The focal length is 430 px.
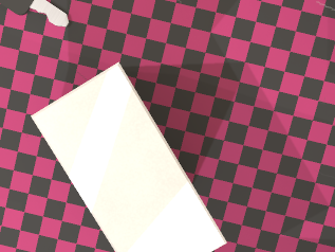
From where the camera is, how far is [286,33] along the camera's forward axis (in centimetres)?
21.9

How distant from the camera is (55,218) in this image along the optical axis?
216mm

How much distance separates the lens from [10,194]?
212 mm

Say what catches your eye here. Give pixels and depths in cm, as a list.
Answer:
- box (129, 177): 14.4 cm

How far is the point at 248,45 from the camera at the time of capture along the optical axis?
0.712ft
